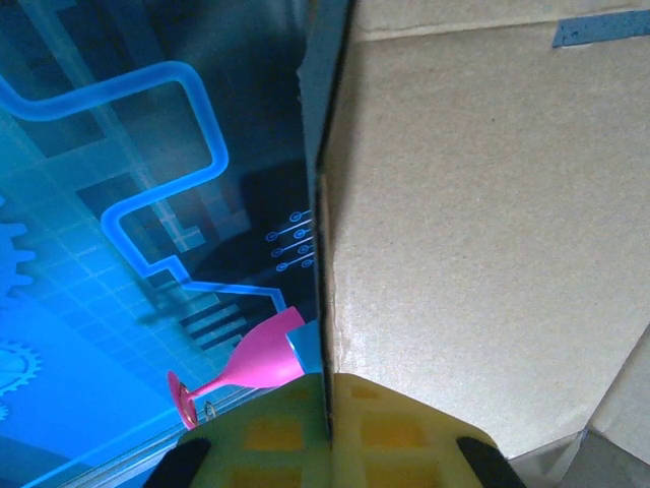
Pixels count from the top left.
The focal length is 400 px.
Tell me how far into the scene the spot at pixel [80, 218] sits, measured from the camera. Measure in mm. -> Depth: 398 mm.
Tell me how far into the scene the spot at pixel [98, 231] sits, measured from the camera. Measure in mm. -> Depth: 417 mm.
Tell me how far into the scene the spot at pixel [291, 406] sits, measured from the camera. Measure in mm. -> Depth: 75 mm.
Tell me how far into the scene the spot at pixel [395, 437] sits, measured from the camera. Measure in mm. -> Depth: 71 mm.
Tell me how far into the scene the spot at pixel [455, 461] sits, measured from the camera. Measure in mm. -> Depth: 57 mm.
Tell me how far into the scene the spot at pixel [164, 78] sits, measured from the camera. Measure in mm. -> Depth: 341 mm.
